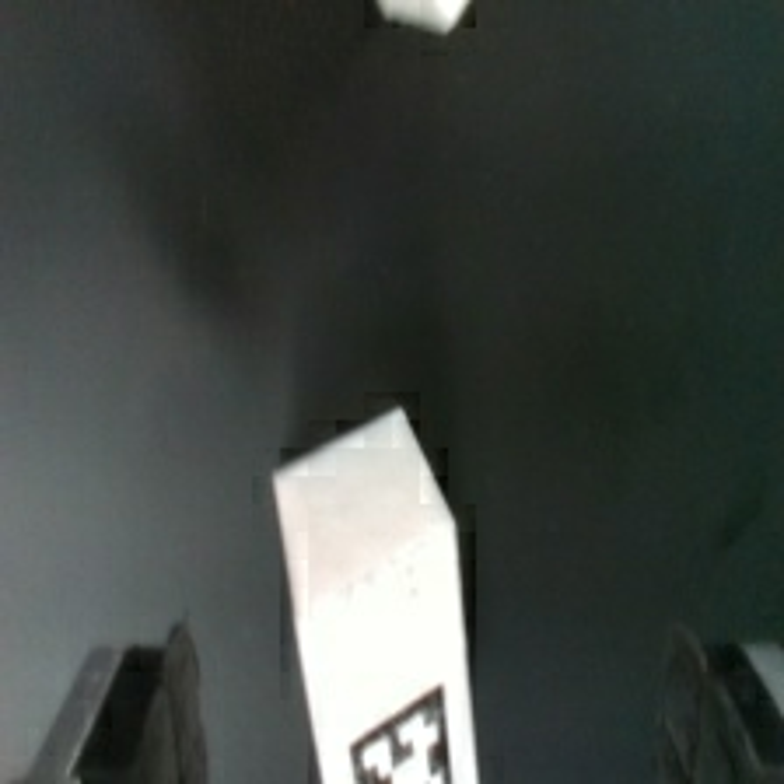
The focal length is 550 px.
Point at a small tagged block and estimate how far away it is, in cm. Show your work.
Location: (365, 523)
Endpoints: (294, 617), (460, 593)
Apparent span = √((460 − 294)² + (617 − 593)²) = 168 px
Real span ≈ 3.2 cm
Distance from the camera = focal length × real span / apparent span = 550 × 3.2 / 168 = 10.5 cm
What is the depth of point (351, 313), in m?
0.120
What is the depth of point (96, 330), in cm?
10.5
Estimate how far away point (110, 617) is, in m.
0.117
